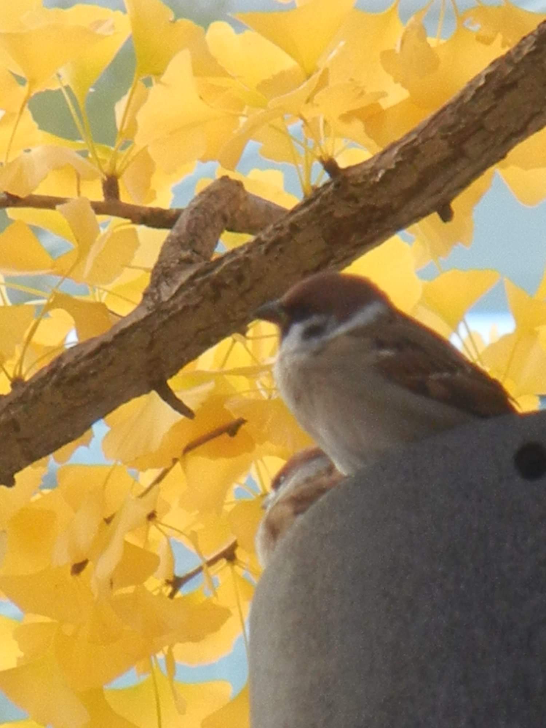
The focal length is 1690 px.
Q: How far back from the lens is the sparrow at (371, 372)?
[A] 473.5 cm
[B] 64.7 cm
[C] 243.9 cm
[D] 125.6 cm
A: [B] 64.7 cm
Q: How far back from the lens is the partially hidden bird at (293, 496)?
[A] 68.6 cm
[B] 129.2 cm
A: [A] 68.6 cm
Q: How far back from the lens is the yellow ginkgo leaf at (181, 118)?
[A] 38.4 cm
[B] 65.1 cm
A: [B] 65.1 cm
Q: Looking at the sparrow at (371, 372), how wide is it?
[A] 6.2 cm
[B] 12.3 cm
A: [A] 6.2 cm
